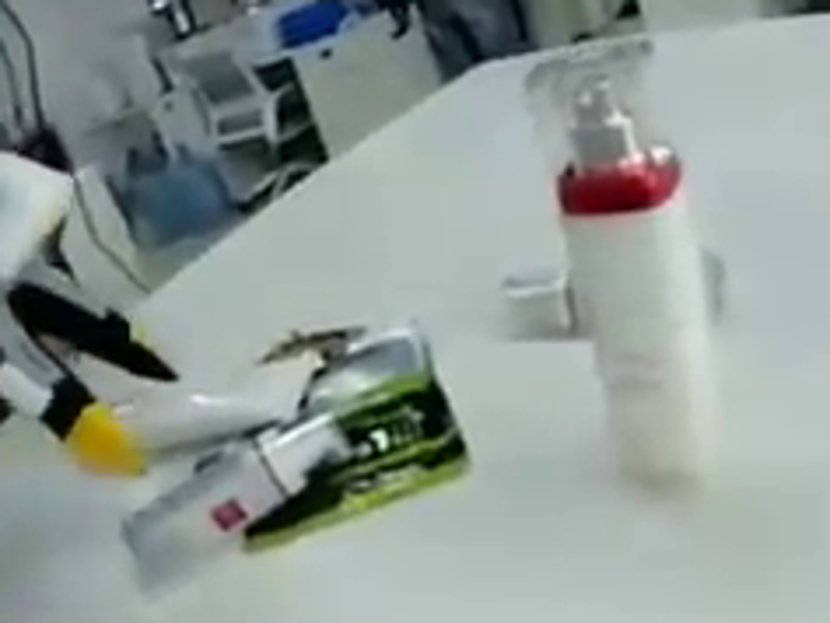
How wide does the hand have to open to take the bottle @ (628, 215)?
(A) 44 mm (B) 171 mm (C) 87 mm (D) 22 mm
A

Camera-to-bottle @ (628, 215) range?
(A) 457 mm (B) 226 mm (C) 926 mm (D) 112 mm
B

